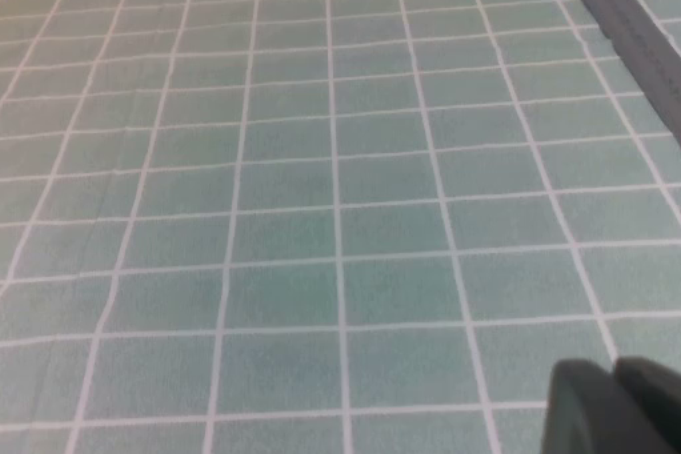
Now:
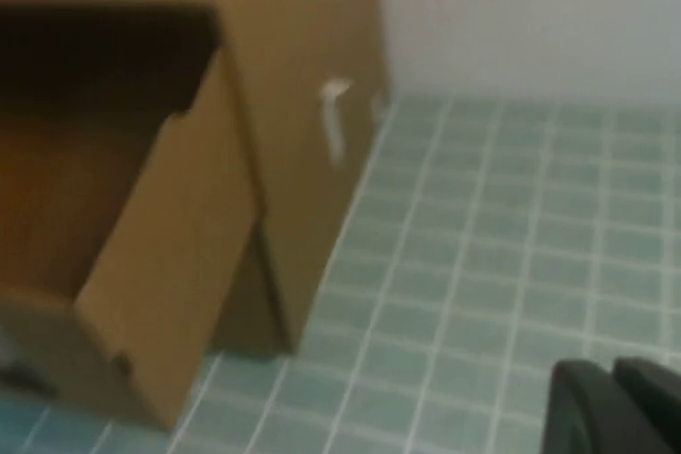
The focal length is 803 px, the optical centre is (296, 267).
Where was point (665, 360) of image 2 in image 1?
[336, 53]
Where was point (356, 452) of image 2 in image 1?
out of view
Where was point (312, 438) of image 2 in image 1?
out of view
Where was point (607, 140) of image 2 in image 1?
out of view
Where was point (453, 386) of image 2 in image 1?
[109, 119]
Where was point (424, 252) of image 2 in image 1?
[70, 32]
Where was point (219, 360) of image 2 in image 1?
out of view
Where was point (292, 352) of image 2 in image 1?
out of view
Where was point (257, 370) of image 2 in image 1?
out of view
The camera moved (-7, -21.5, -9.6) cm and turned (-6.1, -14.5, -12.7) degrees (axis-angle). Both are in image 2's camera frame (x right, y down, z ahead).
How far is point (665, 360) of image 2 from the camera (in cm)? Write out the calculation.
Match in image 1: (336, 53)
Lens distortion: small
With the camera's turn undone = (336, 53) rotated by (6.1, 14.5, 12.7) degrees = (612, -17)
Parallax in y = -17 - 360 = -377 px
Pixels from centre = -17 - 267 = -284 px
Depth = (focal length * move down - pixels from centre * move ahead) / parallax = (803 * (-21.5) - (-284) * (-9.6)) / (-377) = (-17264.5 - 2726.4) / (-377) = -19990.9 / (-377) = 53.0 cm
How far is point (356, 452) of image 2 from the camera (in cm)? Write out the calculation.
Match in image 1: out of view, so can't triangulate
Depth by eye ≈ 50.8 cm
